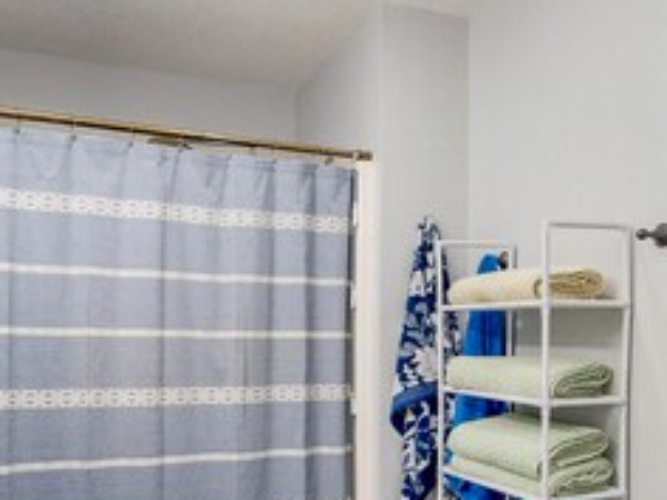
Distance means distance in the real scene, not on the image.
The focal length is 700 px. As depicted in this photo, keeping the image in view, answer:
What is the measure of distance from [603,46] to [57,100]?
1852mm

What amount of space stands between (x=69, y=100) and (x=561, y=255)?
1.83m

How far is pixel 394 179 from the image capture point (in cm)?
213

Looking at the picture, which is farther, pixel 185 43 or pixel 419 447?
pixel 185 43

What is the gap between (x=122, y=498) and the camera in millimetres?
1836

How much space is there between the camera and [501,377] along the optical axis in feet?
5.38

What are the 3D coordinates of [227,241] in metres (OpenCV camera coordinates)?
(-0.31, -0.01, 2.05)

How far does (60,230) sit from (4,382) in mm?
426

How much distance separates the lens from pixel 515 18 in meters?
2.05

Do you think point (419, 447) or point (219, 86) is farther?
point (219, 86)

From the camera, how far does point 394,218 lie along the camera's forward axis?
2.11 m

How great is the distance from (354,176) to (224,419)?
839 millimetres

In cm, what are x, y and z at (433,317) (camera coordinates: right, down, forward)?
(29, 21, 202)

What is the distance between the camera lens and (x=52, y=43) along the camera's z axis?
8.18ft

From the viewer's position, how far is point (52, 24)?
234 cm

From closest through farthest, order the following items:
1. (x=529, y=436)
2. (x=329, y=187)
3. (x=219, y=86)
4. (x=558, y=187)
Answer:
(x=529, y=436)
(x=558, y=187)
(x=329, y=187)
(x=219, y=86)

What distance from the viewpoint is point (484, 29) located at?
2193 millimetres

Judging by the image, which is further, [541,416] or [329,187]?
[329,187]

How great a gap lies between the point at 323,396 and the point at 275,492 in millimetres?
320

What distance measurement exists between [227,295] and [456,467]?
2.65 feet

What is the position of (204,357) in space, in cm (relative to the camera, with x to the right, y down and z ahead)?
(-37, 32, 198)

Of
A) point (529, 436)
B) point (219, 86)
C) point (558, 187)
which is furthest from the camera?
point (219, 86)

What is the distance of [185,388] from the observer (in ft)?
6.38
